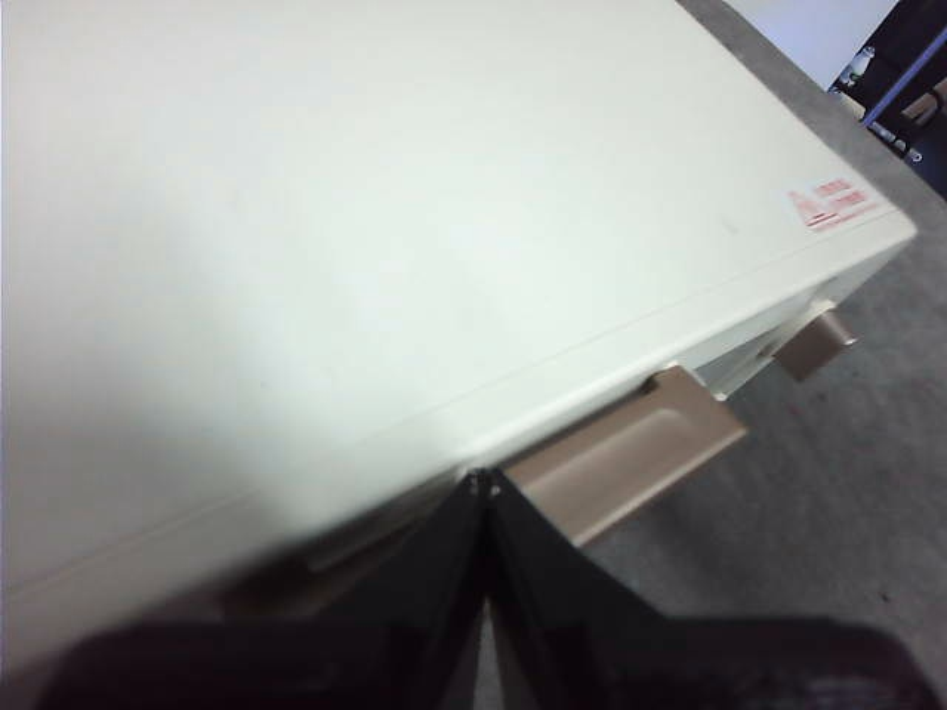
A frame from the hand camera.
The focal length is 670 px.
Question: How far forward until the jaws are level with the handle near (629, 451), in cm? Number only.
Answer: 4.4

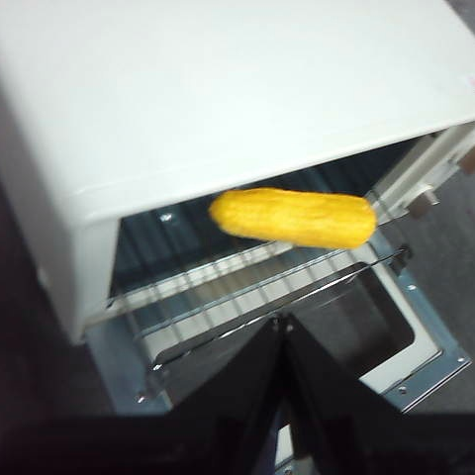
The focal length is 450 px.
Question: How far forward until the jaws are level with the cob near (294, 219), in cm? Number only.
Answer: 17.9

